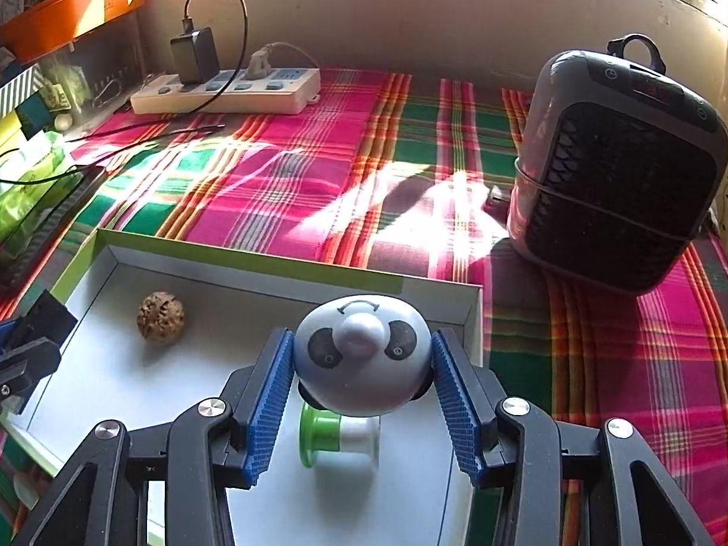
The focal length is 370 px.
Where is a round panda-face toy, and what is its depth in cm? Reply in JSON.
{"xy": [362, 361], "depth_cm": 10.4}
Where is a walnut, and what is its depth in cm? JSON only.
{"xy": [162, 316], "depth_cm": 17.0}
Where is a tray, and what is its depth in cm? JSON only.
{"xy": [267, 269], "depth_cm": 18.4}
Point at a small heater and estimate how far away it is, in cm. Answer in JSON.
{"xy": [623, 174], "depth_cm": 13.9}
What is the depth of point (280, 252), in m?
0.226
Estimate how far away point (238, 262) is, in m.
0.186
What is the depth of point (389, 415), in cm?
15.5
